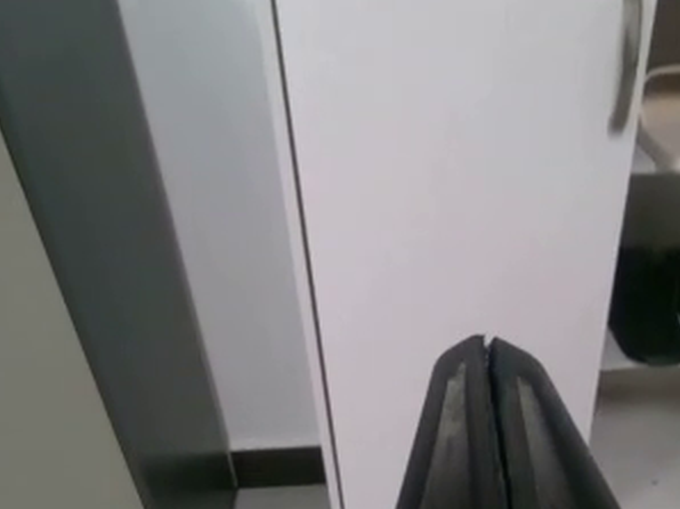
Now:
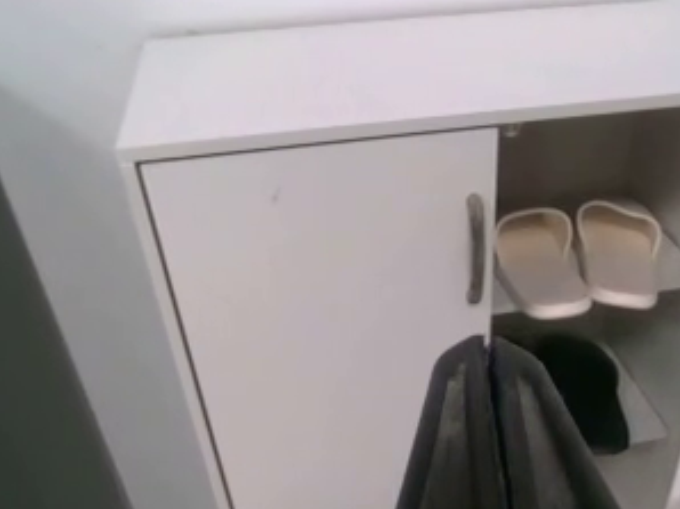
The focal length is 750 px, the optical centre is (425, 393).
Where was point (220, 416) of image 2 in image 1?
[321, 244]
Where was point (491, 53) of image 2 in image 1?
out of view
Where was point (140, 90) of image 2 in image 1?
out of view
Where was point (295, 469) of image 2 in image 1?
[395, 322]
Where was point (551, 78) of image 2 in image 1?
out of view
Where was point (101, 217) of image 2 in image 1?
[217, 64]
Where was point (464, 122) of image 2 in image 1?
out of view
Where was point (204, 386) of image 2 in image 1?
[307, 204]
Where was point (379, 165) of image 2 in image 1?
out of view
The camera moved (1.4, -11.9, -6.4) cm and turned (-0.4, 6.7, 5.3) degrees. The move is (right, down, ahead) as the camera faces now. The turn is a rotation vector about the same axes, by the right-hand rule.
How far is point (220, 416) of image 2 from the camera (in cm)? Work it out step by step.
Same point in image 1: (321, 244)
Lens distortion: small
With the camera's turn undone = (321, 244) rotated by (0.4, -6.7, -5.3) degrees = (216, 249)
Disparity in y = 249 - 416 = -167 px
Pixels from centre = 249 - 393 = -144 px
Depth = (focal length * move down - pixels from centre * move ahead) / disparity = (750 * (-11.9) - (-144) * (-6.4)) / (-167) = (-8925 - 921.6) / (-167) = -9846.6 / (-167) = 59.0 cm
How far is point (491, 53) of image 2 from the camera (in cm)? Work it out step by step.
Same point in image 1: out of view, so can't triangulate
Depth by eye: about 59.2 cm
